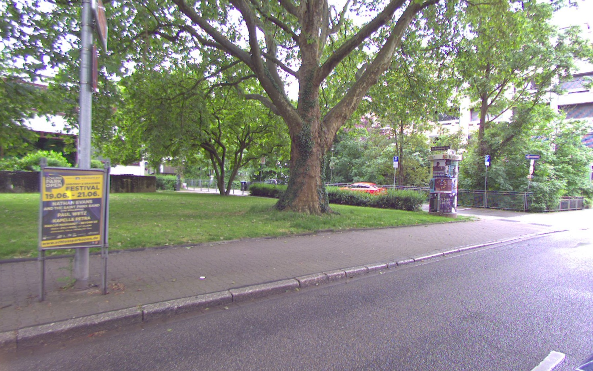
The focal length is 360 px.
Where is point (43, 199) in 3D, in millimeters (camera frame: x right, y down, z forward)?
(-2899, 157, 4138)

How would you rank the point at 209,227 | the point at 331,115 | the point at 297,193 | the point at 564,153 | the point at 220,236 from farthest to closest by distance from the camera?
the point at 564,153, the point at 331,115, the point at 297,193, the point at 209,227, the point at 220,236

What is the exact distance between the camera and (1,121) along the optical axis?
12.6 metres

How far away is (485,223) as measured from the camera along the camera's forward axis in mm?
14648

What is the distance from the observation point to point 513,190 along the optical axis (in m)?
26.8

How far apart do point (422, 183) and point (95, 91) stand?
97.8 ft

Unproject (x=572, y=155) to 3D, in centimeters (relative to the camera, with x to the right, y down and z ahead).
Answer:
(2296, -238, 2986)

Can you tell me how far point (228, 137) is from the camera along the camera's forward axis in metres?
30.2

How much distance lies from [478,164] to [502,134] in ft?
9.84

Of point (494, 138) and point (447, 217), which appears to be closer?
point (447, 217)

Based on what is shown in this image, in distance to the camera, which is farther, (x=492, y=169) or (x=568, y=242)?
(x=492, y=169)

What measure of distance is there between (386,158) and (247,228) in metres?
30.9

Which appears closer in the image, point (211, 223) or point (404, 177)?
point (211, 223)

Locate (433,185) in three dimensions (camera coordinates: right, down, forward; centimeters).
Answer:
(634, -1, 1661)

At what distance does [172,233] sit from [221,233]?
1.10m

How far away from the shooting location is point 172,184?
33698 mm

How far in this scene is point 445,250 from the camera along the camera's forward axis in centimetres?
871

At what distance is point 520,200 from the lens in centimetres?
2283

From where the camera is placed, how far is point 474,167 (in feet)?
83.1

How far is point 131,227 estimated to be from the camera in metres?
8.47

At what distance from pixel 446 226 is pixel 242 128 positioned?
21.4 metres

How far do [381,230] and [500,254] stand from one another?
3.40 meters

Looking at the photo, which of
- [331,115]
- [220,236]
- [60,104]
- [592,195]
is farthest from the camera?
[592,195]
